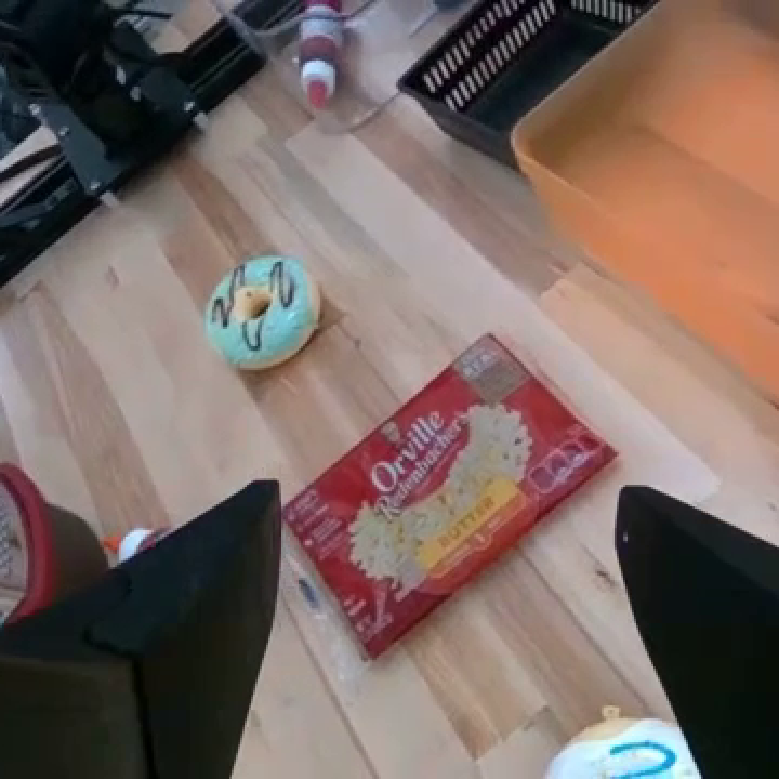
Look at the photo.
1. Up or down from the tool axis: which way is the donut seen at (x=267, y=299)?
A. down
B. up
A
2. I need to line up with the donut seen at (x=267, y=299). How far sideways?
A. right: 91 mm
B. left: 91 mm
B
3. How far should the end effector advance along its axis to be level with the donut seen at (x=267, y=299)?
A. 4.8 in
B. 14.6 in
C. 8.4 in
B
